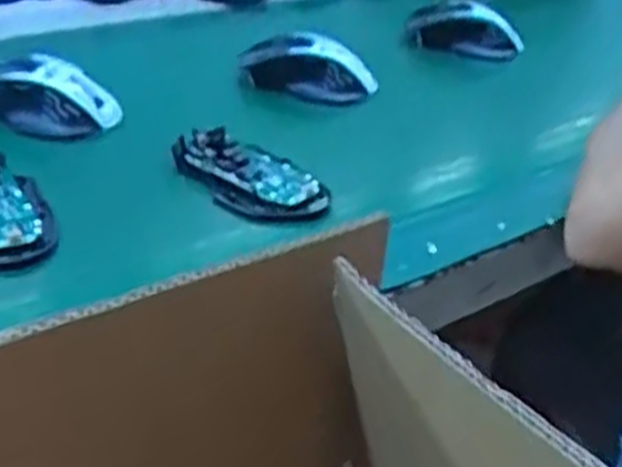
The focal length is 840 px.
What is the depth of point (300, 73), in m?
0.662
